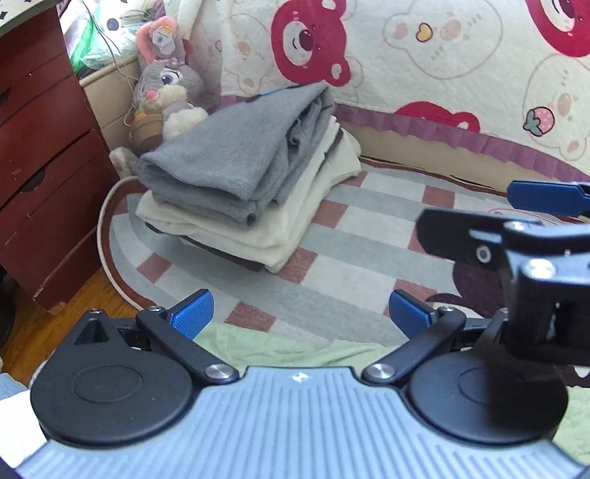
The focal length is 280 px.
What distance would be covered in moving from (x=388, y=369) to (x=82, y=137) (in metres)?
0.592

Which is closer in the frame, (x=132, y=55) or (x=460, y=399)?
(x=460, y=399)

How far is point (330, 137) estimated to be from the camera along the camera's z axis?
1.596 feet

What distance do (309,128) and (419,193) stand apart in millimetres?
272

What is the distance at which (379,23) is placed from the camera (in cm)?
41.2

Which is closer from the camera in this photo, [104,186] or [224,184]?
[224,184]

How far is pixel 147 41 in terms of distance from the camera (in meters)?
0.535

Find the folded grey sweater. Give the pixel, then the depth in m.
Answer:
(236, 154), 0.342 m

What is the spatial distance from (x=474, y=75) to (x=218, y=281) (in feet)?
1.972

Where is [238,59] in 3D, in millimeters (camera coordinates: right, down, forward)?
(-153, -440, 586)

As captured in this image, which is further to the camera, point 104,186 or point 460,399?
point 104,186

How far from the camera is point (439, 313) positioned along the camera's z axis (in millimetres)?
89

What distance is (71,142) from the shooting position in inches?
14.49

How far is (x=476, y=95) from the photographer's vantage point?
0.405m

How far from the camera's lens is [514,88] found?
347 mm

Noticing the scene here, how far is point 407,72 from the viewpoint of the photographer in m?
0.453

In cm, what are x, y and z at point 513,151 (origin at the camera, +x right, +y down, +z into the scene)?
(44.2, -16.9, 42.6)

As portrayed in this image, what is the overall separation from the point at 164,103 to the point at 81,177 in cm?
27.3
